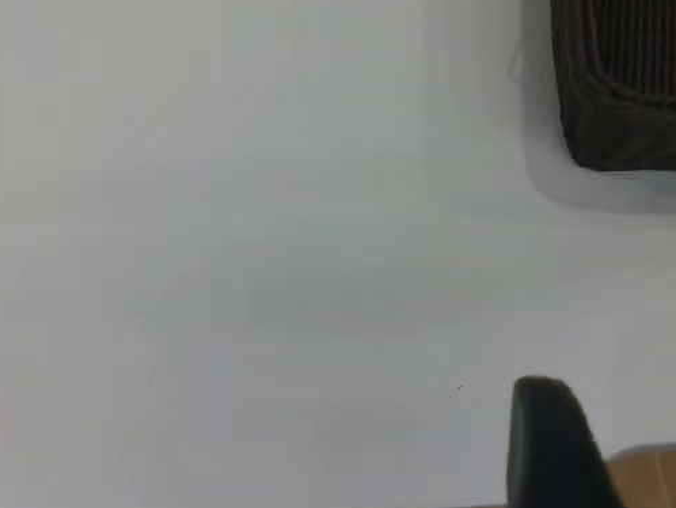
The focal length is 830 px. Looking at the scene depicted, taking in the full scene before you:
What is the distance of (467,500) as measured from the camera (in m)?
0.45

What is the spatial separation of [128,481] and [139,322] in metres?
0.09

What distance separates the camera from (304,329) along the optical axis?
49.9 centimetres

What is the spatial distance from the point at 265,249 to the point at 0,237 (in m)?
0.17

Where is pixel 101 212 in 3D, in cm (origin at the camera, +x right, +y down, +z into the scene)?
(-15.1, -2.7, 54.0)

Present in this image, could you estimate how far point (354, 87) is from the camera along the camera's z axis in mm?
572

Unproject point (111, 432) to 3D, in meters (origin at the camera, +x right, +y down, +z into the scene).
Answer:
(-0.127, 0.101, 0.479)

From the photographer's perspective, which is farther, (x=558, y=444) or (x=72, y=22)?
(x=72, y=22)

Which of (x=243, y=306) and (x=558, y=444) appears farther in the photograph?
(x=243, y=306)

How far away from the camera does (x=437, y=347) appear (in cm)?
48.9

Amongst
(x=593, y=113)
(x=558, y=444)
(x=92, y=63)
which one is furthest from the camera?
(x=92, y=63)

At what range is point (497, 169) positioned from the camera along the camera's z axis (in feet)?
1.77

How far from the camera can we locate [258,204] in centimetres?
53.7

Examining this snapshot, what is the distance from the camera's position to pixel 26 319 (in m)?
0.51

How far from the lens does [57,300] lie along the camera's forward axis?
0.52m

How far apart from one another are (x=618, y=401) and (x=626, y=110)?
0.536 feet

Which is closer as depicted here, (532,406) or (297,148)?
(532,406)

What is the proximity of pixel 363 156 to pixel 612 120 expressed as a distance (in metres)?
0.17

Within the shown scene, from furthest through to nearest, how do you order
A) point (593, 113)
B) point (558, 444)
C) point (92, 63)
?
point (92, 63) > point (593, 113) > point (558, 444)

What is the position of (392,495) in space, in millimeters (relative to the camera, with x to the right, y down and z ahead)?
(30, 131, 454)

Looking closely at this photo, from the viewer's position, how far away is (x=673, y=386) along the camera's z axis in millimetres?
472

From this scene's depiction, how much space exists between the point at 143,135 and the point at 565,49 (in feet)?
0.91

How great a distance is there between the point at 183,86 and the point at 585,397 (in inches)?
13.18
